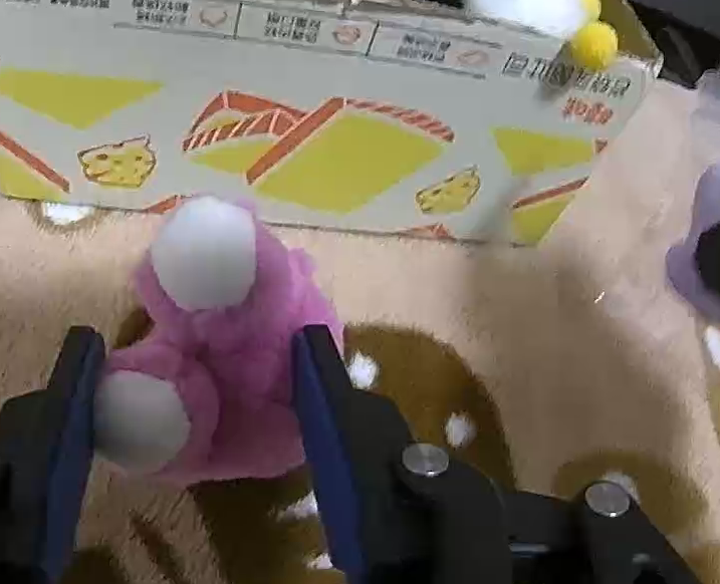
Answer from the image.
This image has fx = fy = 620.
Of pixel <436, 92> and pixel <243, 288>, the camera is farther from pixel <436, 92>.
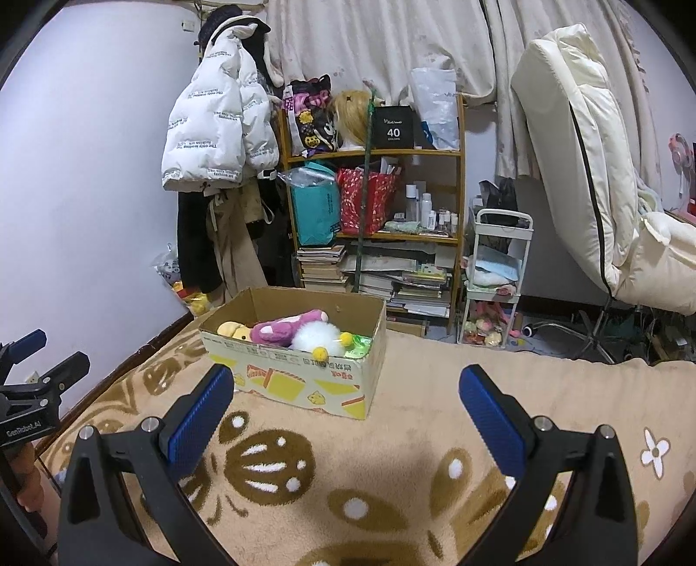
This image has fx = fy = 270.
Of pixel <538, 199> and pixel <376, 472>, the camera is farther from pixel <538, 199>.
